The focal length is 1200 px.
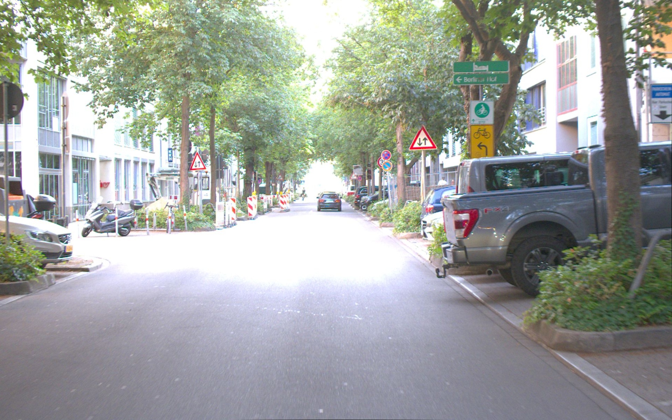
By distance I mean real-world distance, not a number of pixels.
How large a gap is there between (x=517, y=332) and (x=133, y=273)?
10.3 metres

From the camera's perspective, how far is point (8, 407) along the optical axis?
28.2ft

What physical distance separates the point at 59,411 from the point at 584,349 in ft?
15.9

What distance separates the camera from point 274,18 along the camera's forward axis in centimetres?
4308

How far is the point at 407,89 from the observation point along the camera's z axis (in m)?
33.9

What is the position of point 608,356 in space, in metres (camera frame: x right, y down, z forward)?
(2.46, 1.34, 10.74)

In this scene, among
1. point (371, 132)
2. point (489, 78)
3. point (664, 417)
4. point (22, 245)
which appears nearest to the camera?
point (664, 417)

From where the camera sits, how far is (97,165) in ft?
192

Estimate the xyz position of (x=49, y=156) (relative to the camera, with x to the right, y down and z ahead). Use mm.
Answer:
(-11257, -1945, 47480)

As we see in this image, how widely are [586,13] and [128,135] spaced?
47519mm

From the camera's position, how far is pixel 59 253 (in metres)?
21.1

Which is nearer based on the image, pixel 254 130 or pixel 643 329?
pixel 643 329

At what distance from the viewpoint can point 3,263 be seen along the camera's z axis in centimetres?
1827

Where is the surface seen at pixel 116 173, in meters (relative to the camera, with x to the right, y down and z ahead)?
(-11.64, -1.72, 64.10)

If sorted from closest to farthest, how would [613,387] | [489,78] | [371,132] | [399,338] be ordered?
[613,387] → [399,338] → [489,78] → [371,132]

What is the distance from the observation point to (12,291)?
58.3 feet

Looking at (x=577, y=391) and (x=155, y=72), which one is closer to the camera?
(x=577, y=391)

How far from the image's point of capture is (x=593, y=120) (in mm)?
40818

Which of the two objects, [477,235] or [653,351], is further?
[477,235]

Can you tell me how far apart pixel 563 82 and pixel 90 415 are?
3991cm

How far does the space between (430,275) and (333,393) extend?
1190 centimetres

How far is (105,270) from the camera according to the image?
898 inches

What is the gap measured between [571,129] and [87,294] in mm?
30879
